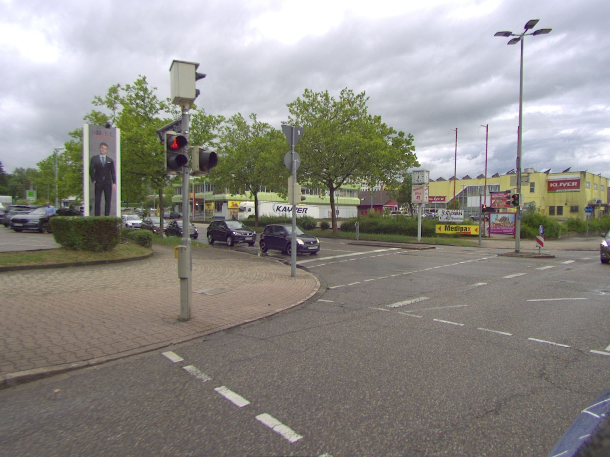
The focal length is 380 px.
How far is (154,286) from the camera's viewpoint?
835 cm

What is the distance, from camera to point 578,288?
30.4ft

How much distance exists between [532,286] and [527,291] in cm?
76

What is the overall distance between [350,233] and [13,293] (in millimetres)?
27941

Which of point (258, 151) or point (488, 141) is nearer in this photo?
point (488, 141)

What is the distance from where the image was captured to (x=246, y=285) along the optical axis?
30.5ft

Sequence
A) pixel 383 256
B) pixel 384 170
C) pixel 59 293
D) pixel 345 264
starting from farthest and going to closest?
pixel 384 170, pixel 383 256, pixel 345 264, pixel 59 293

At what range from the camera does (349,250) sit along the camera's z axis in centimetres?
2047

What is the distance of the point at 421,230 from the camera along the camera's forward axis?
2956 cm

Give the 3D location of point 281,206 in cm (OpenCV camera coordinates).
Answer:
(-415, -363, 6578)

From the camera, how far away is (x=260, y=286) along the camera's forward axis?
934cm

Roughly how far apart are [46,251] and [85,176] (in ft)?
24.3

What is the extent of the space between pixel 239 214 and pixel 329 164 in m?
35.2

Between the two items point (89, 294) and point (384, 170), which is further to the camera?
point (384, 170)

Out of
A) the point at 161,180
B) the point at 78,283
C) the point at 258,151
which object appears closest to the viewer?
the point at 78,283

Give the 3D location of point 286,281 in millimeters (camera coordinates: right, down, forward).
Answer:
(-521, 1421, 10576)

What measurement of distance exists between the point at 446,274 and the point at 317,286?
455 cm

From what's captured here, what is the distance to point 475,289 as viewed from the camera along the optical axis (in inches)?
359

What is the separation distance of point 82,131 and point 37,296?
12687 millimetres

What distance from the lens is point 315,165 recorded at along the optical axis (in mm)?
30379

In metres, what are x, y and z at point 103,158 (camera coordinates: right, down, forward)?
(-9.57, -3.19, 17.59)

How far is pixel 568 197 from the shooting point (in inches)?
3221

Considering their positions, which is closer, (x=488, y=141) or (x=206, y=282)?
(x=206, y=282)
